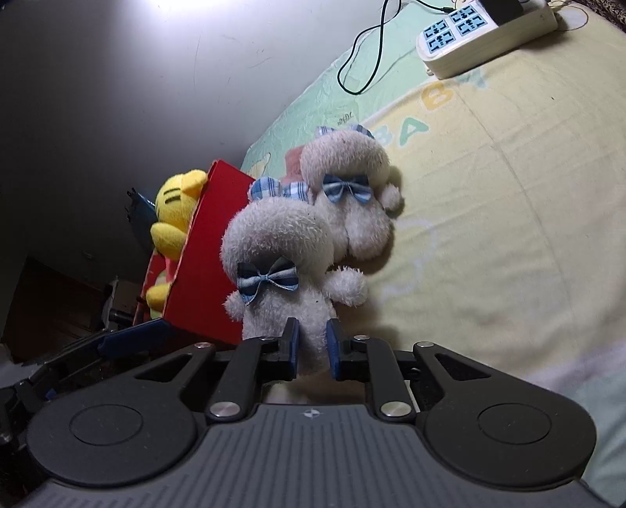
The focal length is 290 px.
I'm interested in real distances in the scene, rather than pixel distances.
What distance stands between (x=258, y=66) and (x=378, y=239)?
1.805 feet

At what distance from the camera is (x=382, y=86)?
344mm

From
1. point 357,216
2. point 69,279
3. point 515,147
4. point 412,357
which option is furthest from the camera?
point 69,279

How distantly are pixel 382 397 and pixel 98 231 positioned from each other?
64.27 inches

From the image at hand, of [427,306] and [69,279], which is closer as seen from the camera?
[427,306]

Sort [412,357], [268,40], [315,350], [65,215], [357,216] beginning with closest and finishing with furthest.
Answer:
[412,357] → [315,350] → [357,216] → [268,40] → [65,215]

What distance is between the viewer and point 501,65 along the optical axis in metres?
0.19

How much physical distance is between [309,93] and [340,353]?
2.000ft

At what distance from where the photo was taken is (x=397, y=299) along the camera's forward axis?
0.676 ft

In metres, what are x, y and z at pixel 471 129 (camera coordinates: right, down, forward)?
(0.132, -0.104, 0.202)

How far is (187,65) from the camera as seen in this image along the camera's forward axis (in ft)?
1.76

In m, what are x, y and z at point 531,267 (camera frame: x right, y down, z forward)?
(0.125, 0.008, 0.134)

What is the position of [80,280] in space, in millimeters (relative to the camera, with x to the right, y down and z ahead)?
(-2052, 237, 1953)

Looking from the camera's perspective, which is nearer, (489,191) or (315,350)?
(315,350)

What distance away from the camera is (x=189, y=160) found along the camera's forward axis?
81.7 cm

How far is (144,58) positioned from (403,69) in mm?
610

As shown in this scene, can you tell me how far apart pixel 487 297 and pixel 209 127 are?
0.77m

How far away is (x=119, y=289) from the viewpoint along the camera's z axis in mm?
1191

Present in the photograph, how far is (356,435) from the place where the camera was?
5.0 cm

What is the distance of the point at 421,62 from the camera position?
292 millimetres

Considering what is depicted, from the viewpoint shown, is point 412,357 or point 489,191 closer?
point 412,357

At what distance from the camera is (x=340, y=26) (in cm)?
45.6
